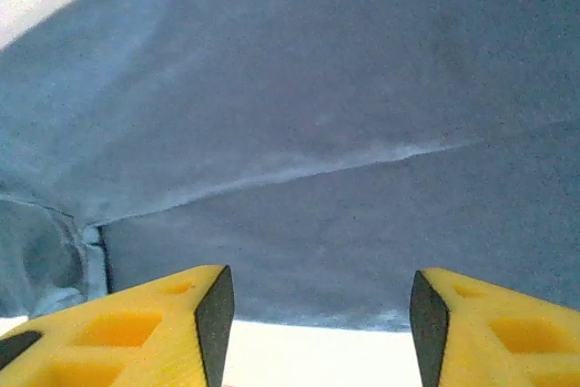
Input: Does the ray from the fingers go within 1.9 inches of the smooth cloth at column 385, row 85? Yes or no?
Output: yes
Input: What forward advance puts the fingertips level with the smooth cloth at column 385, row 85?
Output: 8.9 centimetres
